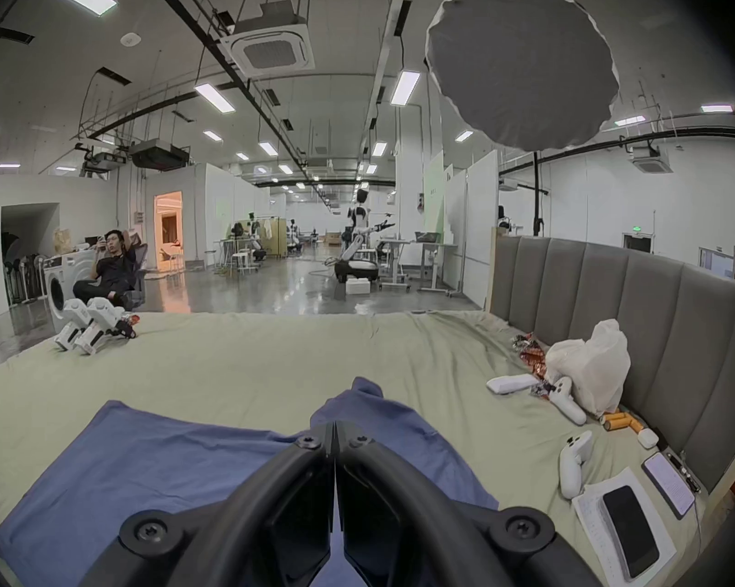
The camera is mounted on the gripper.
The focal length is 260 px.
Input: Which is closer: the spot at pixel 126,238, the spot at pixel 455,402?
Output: The spot at pixel 455,402
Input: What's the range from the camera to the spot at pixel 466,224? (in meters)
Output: 3.30 metres
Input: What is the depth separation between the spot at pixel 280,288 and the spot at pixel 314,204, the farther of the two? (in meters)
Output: 3.04 metres
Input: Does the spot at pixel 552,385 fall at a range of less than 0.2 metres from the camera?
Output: No
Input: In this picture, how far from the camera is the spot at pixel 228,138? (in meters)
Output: 5.88 metres
